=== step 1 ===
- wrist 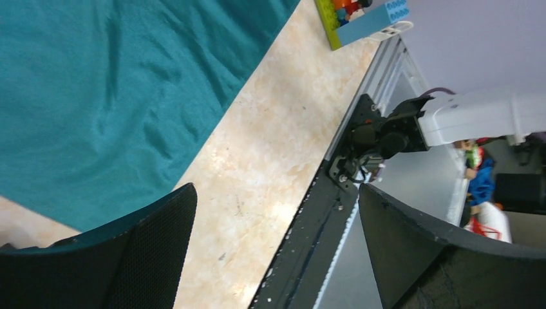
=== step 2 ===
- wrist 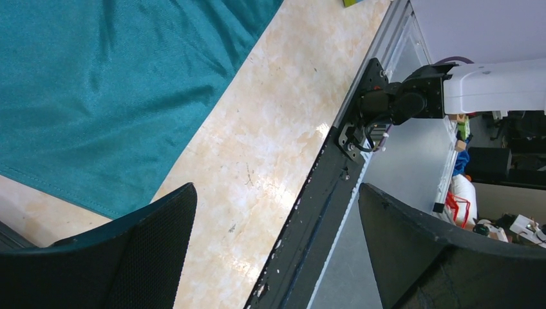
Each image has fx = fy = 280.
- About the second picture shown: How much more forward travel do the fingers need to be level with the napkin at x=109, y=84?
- Around 12.2 centimetres.
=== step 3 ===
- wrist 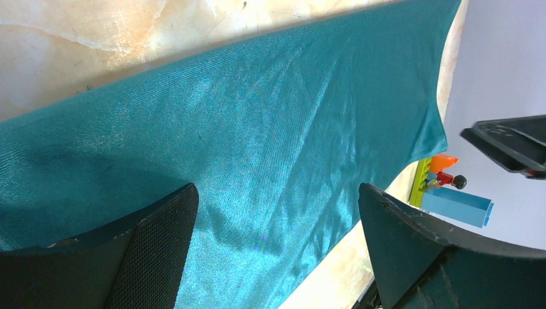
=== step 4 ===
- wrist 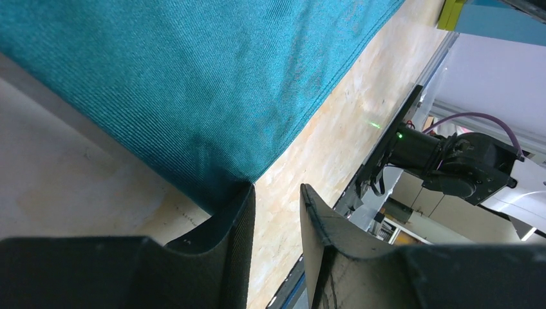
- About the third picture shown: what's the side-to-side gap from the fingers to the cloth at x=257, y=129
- 1.3 centimetres left.
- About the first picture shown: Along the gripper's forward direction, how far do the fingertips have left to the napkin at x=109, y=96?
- Around 15.2 centimetres.
